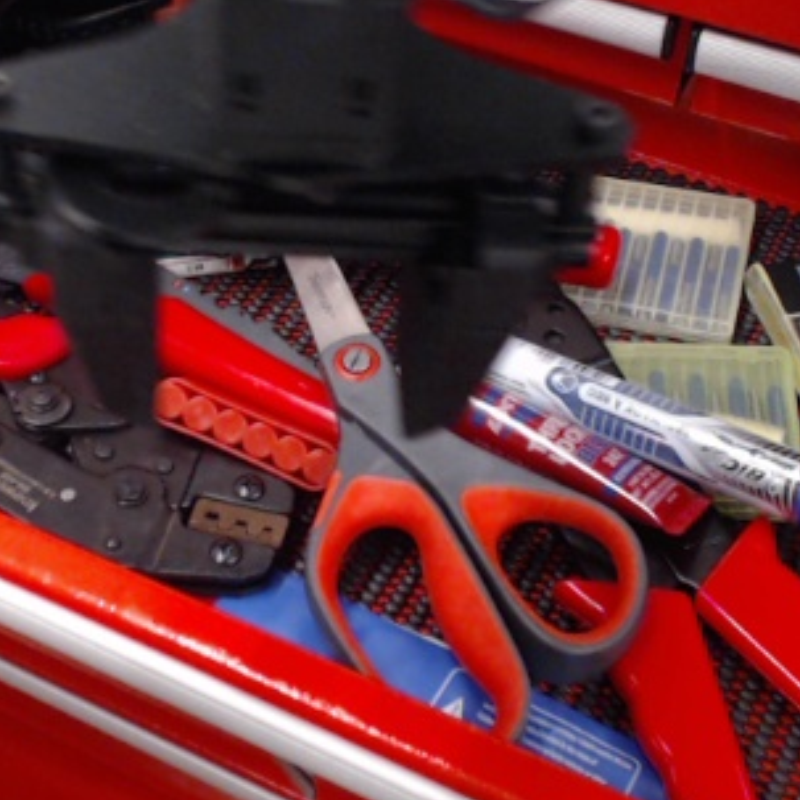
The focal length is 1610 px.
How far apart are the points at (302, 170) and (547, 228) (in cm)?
4.4
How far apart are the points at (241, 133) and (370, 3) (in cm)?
2.9
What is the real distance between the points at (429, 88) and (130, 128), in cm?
4.6
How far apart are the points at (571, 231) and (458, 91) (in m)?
0.029
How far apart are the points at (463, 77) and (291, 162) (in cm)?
3.3
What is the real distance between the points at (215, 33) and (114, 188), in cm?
4.6
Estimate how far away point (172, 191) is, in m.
0.250
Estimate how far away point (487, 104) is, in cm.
24.2
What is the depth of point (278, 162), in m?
0.231
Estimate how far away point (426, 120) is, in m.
0.239
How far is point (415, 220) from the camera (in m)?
0.251
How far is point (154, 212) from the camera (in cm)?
24.8
